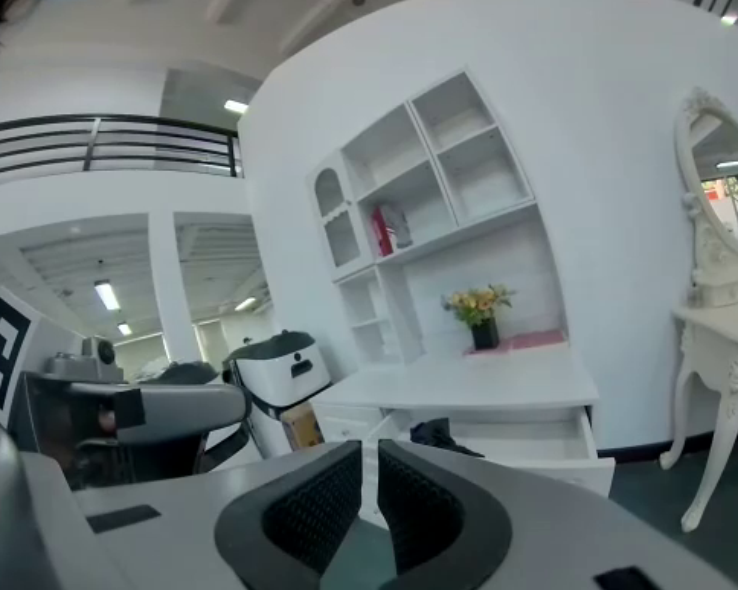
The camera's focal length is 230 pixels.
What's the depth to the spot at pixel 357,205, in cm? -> I'd estimate 108.8 cm.
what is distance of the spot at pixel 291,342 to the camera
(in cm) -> About 137.3 cm.
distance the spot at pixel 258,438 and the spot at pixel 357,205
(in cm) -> That's roughly 151.0 cm.
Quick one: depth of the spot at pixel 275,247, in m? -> The depth is 1.941 m.
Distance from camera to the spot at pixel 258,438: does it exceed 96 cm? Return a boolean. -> true
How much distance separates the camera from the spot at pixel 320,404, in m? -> Approximately 0.882 m.
